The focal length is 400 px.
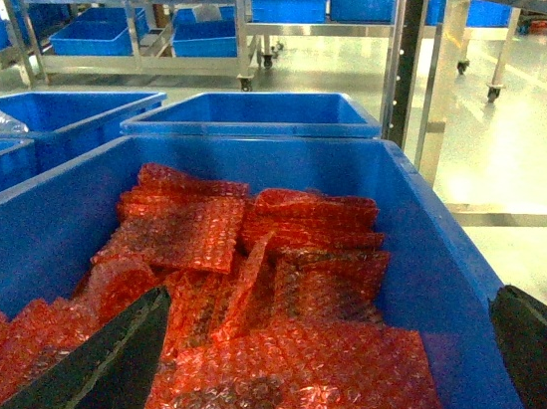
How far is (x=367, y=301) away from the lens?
401mm

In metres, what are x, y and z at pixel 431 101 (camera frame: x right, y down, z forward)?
(0.292, -0.192, 0.726)

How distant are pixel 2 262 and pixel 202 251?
0.157 metres

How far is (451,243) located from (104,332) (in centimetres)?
22.3

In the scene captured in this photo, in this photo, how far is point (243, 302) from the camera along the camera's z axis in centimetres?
31.6

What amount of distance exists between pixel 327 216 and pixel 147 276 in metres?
0.198

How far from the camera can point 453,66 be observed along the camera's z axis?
2.298ft

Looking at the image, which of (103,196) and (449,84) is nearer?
(103,196)

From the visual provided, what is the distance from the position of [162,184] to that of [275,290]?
0.214m

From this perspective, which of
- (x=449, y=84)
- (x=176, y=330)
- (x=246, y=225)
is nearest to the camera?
(x=176, y=330)

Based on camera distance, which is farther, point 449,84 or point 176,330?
point 449,84

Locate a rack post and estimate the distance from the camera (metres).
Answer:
(404, 50), 0.712 metres

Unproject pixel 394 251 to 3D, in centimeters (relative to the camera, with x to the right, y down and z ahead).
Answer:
(11.7, 4.6, 38.3)

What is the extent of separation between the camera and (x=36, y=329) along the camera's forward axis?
26.6cm

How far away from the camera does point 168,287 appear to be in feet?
1.130

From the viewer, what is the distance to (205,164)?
1.731ft

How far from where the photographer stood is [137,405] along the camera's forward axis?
0.283 ft

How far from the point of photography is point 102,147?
0.473 meters
